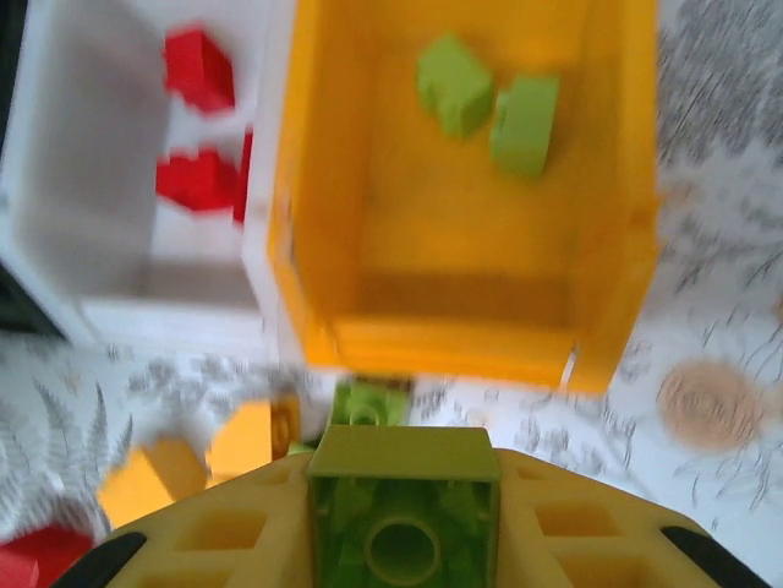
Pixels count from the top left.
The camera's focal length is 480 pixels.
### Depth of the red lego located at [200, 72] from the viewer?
About 0.228 m from the camera.

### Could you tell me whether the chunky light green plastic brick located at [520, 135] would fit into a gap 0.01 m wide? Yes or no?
No

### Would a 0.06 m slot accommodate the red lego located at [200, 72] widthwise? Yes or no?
Yes

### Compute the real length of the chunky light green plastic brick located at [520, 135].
Roughly 0.040 m.

